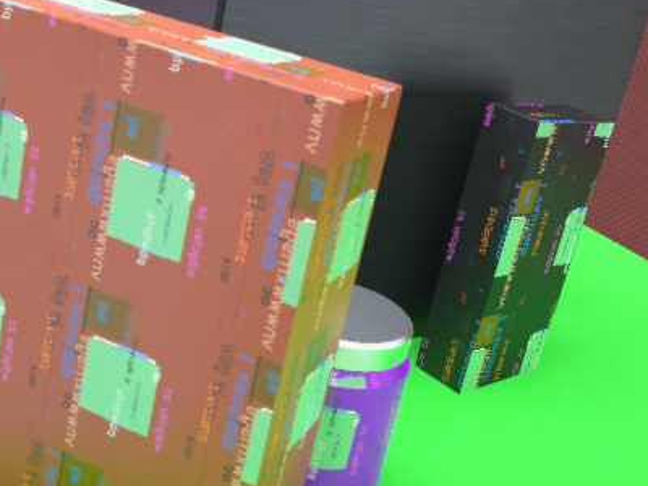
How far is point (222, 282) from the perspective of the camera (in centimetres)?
31.7

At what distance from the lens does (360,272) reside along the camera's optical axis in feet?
1.96

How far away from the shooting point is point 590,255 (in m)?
0.95

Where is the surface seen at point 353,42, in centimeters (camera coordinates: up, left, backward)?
(11.5, -1.7, -51.5)

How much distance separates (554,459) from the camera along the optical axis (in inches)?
21.46

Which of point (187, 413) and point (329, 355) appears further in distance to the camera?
point (329, 355)

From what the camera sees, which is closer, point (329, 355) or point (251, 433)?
point (251, 433)

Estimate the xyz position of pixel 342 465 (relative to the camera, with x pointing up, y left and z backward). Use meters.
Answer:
(-0.102, -0.009, -0.424)

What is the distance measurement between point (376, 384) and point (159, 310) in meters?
0.12

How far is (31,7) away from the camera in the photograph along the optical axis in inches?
12.66

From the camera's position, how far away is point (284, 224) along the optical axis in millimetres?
303

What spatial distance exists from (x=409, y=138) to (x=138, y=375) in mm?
287

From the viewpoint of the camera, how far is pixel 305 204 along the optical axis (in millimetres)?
298

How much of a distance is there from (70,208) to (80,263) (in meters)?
0.02

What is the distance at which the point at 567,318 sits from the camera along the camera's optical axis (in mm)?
763

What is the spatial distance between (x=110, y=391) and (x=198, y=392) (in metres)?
0.04
